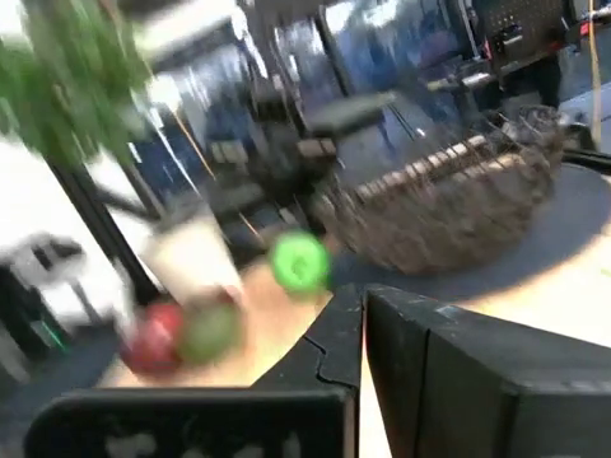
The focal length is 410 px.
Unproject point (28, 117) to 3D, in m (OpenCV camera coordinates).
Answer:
(-0.339, -0.137, 0.516)

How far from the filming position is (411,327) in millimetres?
74

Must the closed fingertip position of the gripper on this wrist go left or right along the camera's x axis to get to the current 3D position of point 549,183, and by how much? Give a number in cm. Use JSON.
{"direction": "right", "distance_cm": 23.4}

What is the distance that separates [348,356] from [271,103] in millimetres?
587

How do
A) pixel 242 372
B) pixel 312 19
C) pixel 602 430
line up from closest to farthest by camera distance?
1. pixel 602 430
2. pixel 242 372
3. pixel 312 19

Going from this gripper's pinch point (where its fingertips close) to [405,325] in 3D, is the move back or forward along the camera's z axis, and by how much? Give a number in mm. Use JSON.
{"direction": "back", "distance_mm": 32}

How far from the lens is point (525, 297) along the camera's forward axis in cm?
36.6

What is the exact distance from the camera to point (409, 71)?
3565 millimetres

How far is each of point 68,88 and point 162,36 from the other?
3351mm

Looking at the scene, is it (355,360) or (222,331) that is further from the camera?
(222,331)

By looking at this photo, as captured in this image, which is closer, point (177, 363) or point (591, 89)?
point (177, 363)

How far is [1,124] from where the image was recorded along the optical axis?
1.702 ft

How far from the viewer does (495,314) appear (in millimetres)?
361

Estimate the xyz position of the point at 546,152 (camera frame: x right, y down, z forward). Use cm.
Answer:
(23.9, -7.6, 39.5)

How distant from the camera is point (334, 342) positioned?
0.07m

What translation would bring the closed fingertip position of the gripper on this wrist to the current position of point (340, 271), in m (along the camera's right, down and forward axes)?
(0.034, 0.040, 0.460)

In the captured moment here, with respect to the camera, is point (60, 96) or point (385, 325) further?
point (60, 96)

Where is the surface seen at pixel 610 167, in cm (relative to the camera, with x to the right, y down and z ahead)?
(38.1, -7.7, 49.4)

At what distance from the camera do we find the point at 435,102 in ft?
11.92

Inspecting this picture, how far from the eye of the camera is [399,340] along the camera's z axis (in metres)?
0.08

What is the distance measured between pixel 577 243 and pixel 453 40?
11.908ft

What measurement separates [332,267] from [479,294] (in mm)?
236

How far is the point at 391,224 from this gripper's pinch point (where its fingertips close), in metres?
0.33

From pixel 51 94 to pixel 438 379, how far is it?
0.57 meters

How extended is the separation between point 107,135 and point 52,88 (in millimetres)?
77

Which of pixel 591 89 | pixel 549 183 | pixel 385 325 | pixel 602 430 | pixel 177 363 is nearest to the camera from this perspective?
pixel 602 430

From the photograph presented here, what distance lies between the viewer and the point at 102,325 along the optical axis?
829 millimetres
